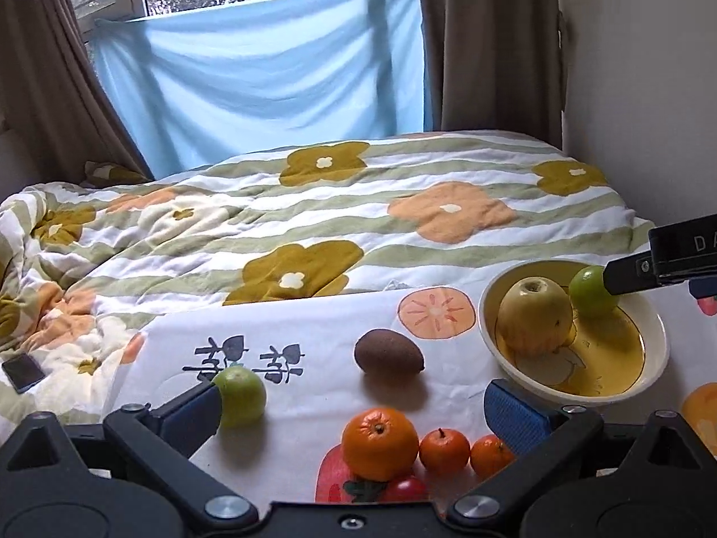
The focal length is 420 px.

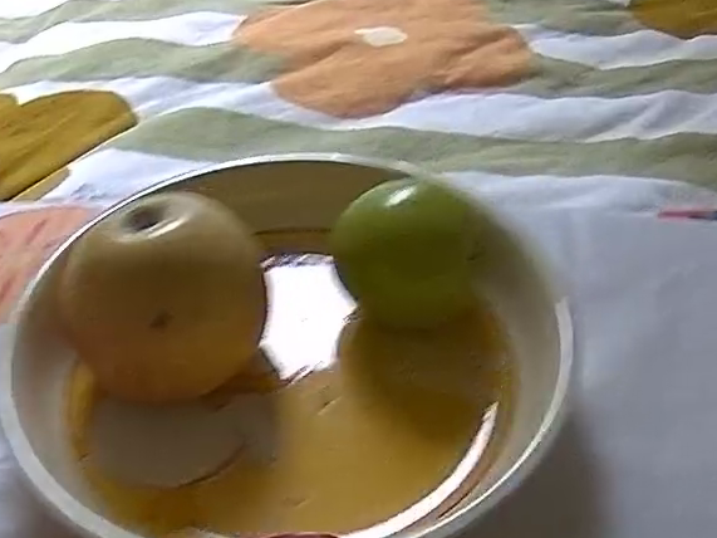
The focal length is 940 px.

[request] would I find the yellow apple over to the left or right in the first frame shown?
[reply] Right.
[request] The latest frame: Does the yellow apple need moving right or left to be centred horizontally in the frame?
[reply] Right.
